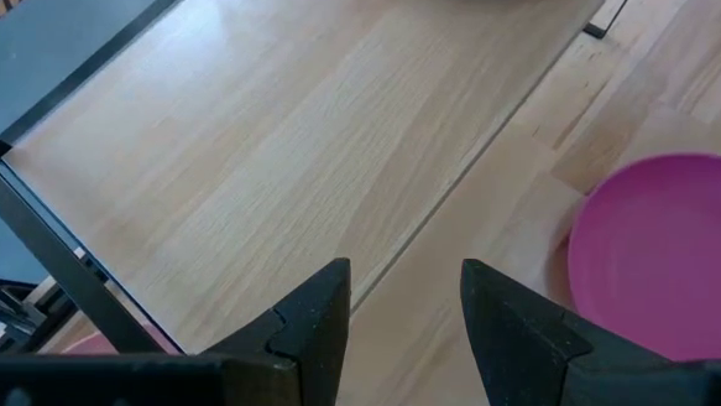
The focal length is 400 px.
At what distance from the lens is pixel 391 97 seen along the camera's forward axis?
0.674 ft

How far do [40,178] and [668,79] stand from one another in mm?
477

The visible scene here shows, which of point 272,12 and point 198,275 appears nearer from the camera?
point 198,275

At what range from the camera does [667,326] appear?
279 millimetres

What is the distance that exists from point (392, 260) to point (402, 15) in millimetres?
137

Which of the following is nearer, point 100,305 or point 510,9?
point 100,305

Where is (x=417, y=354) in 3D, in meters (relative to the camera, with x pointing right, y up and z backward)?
(0.043, -0.114, -0.298)

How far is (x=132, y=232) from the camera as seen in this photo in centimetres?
19.6

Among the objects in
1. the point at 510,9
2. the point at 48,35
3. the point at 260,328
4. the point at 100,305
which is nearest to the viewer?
the point at 260,328

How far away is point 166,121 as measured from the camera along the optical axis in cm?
21.6

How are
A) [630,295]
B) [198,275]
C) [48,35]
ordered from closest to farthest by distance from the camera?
[198,275] → [630,295] → [48,35]

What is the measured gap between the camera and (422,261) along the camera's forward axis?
32.2 cm

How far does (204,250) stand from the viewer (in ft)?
0.619

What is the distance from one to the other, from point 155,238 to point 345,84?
121mm

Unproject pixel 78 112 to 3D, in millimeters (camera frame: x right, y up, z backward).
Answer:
(-155, 50, -225)

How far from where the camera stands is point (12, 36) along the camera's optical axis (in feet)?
5.519

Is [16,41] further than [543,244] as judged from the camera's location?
Yes

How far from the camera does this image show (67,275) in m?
0.167

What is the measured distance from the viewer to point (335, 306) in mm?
79

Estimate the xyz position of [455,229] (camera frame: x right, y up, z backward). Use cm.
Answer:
(7.9, -2.2, -32.7)

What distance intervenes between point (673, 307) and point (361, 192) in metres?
0.261

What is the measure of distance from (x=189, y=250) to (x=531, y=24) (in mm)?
209

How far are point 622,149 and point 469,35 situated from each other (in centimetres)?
21.1
